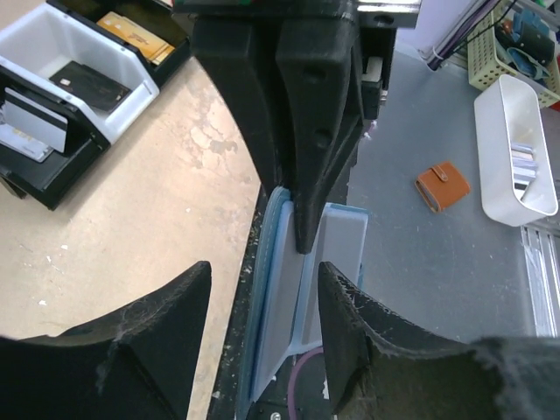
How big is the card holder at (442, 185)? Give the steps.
Physical size ≈ 7.9 cm
Edge pixels: (430, 167), (453, 202)
Size in pixels = √((453 − 430)² + (202 − 167)²) = 42 px
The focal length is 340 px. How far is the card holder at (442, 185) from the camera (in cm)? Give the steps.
Distance = focal length × physical size / size in pixels = 340 × 7.9 / 42 = 64.0 cm
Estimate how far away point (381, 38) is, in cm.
13.5
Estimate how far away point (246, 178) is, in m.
0.557
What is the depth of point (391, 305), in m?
0.541
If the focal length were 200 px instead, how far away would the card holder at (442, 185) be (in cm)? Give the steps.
Distance = focal length × physical size / size in pixels = 200 × 7.9 / 42 = 37.6 cm
